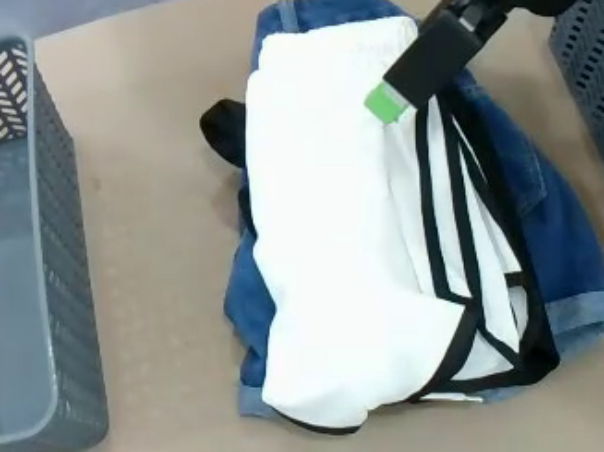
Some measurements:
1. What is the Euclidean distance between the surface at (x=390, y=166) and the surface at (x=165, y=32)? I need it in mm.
Roughly 298 mm.
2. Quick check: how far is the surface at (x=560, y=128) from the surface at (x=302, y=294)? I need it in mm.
Roughly 303 mm.
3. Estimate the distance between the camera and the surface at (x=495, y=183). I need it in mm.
Roughly 463 mm.
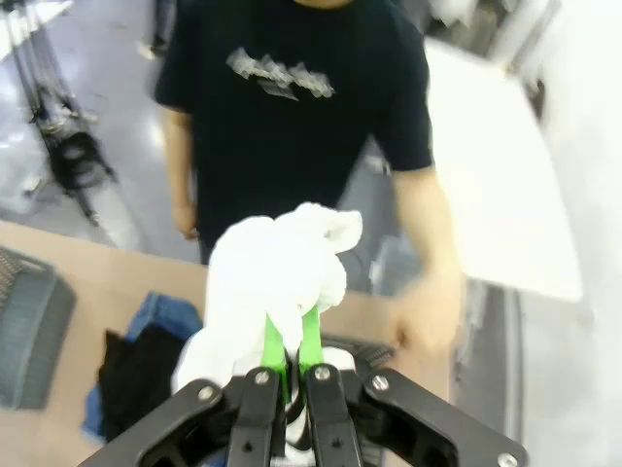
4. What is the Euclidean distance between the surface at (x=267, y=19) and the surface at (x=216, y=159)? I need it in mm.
Roughly 288 mm.
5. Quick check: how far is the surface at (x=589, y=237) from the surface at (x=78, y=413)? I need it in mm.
Roughly 2003 mm.
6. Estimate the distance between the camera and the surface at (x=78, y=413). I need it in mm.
Roughly 542 mm.
